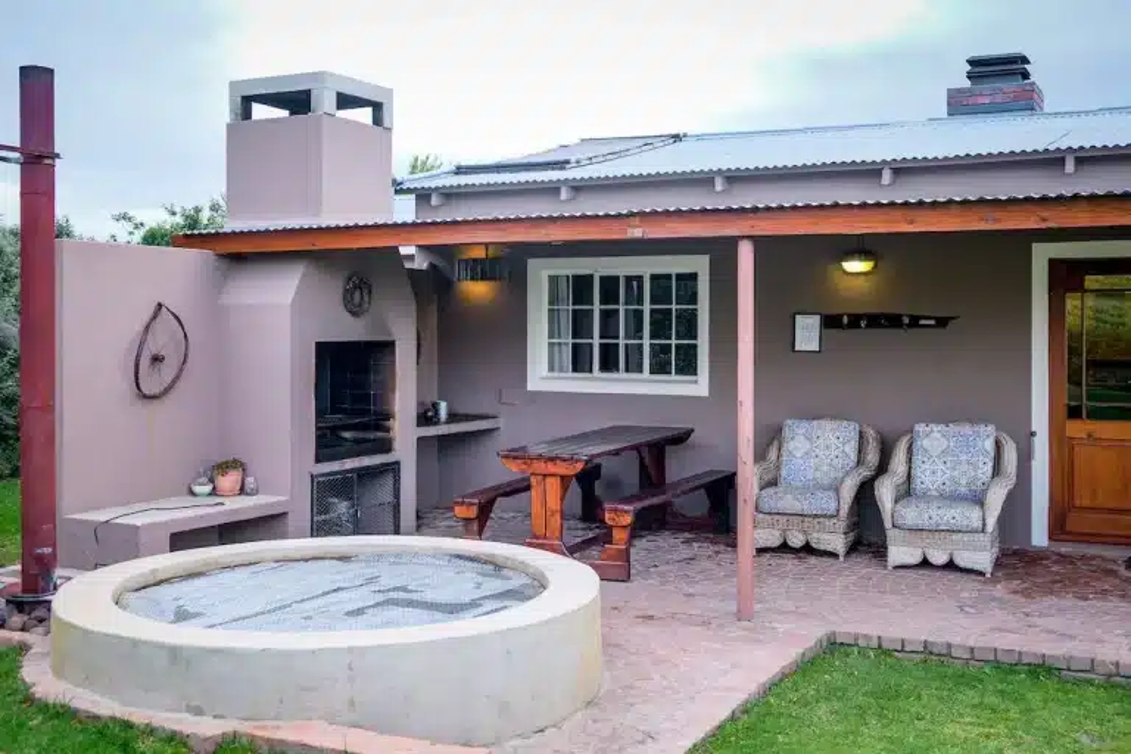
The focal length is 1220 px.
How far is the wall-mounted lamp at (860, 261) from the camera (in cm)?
889.8
